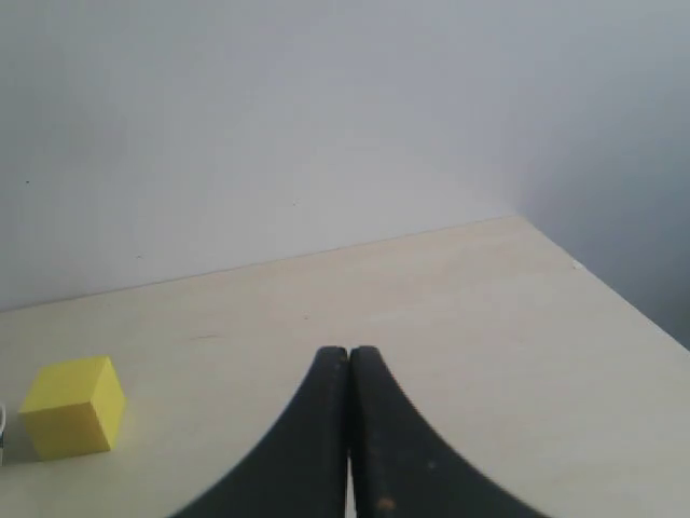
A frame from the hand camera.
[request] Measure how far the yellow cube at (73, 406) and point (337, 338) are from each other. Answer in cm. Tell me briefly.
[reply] I'd say 25.5 centimetres.
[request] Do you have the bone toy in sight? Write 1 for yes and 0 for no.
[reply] 0
